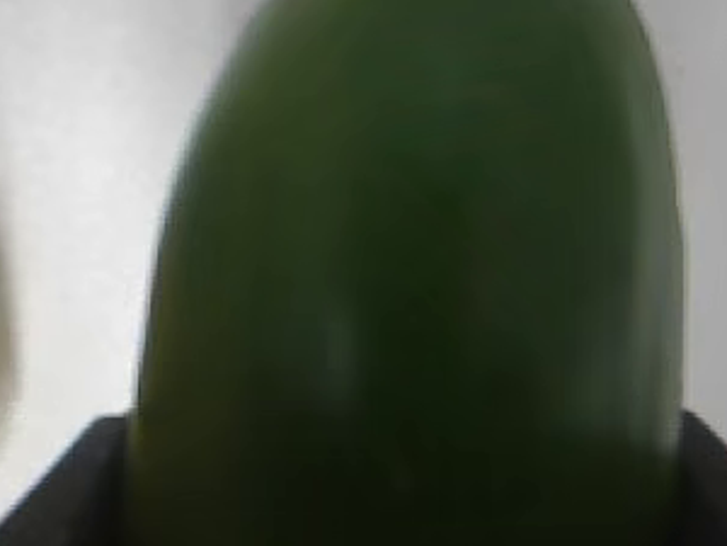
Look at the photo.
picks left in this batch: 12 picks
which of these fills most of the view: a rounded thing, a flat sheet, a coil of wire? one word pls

Rounded

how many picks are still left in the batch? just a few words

12 picks left

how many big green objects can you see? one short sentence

There is one big green object.

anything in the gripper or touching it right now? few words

smooth dark green rounded object

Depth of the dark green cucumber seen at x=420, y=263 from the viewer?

8.6 cm.

